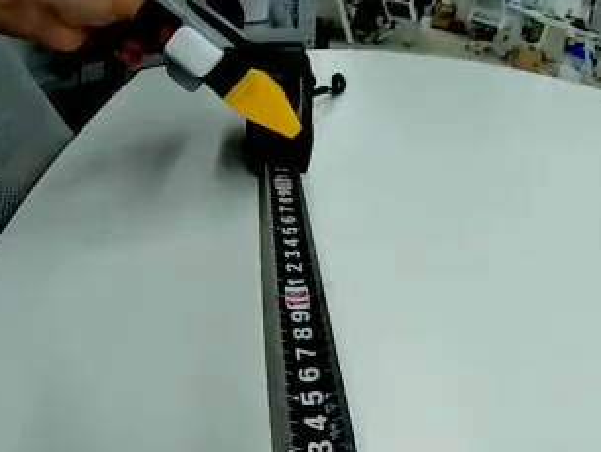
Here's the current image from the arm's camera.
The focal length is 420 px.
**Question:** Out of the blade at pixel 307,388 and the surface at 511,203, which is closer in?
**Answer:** The blade at pixel 307,388

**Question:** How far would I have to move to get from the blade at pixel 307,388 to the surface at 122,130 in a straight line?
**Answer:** 335 mm

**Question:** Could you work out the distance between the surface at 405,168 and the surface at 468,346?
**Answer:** 161 mm

